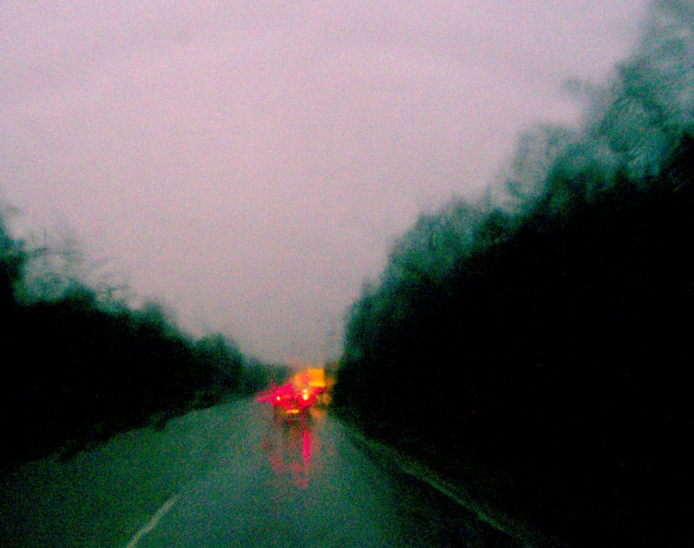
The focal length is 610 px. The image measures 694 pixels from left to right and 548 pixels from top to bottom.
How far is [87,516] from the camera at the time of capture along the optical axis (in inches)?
252

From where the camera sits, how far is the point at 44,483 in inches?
354

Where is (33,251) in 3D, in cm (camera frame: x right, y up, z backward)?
(-1402, 102, -2592)

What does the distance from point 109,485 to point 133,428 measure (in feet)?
45.0

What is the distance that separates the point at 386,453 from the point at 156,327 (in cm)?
4445

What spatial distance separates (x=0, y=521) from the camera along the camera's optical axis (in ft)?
20.3

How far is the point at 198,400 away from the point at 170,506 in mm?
37327

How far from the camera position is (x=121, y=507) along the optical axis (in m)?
6.88

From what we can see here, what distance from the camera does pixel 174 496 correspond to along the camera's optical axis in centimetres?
777

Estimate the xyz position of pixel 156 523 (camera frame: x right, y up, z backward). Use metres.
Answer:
(-2.21, -2.81, -6.42)

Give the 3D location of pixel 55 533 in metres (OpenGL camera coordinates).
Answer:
(-3.11, -2.69, -5.76)

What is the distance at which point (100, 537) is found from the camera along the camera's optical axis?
18.7ft

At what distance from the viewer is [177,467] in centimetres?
1099

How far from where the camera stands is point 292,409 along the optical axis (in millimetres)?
24682

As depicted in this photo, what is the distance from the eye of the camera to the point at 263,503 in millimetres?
7233
